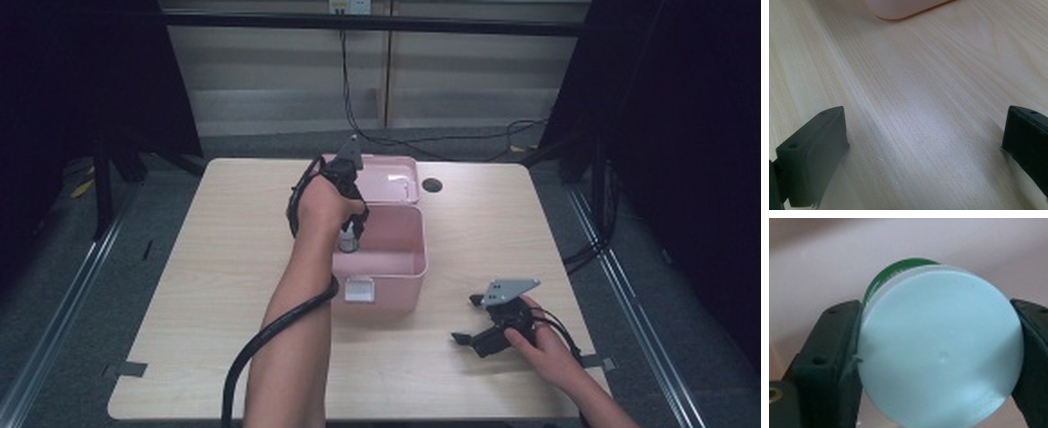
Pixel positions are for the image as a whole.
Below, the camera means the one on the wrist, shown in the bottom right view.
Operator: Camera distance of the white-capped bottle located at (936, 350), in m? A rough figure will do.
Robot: That's 0.09 m.
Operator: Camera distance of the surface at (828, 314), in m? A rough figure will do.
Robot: That's 0.10 m.
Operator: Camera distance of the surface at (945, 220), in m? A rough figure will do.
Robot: That's 0.22 m.
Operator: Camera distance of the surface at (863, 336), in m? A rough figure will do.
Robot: That's 0.09 m.
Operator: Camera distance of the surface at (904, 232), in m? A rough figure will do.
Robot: That's 0.21 m.
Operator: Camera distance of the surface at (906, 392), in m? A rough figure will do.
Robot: That's 0.09 m.
